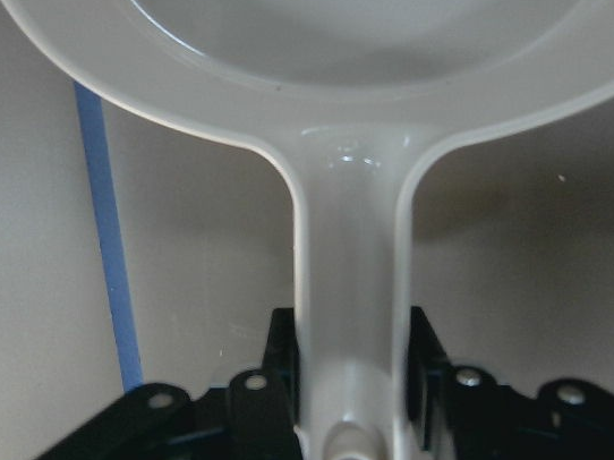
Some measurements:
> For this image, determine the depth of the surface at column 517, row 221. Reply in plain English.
About 195 millimetres from the camera.
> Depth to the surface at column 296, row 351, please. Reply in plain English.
136 millimetres.
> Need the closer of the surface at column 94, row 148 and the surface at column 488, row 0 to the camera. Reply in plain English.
That would be the surface at column 488, row 0.
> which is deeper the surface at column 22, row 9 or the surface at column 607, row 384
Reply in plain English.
That's the surface at column 607, row 384.
